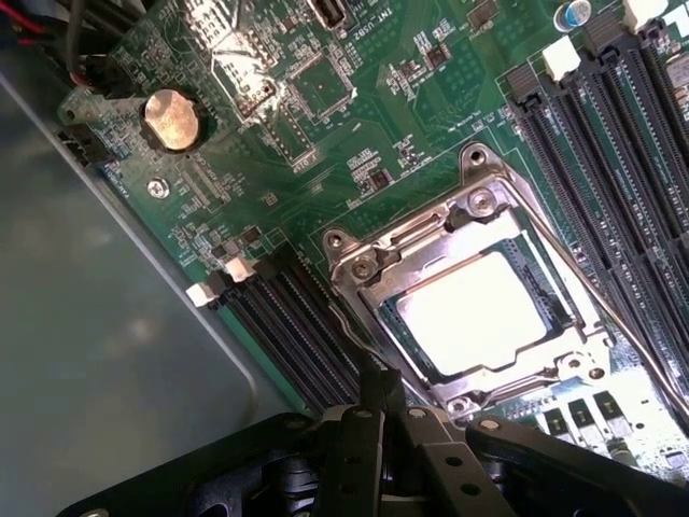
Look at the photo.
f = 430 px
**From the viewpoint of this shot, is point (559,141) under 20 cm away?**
yep

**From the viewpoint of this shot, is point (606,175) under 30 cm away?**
yep

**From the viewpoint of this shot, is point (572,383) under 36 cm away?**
yep

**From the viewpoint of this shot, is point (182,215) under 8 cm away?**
nope

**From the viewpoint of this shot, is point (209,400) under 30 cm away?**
yep

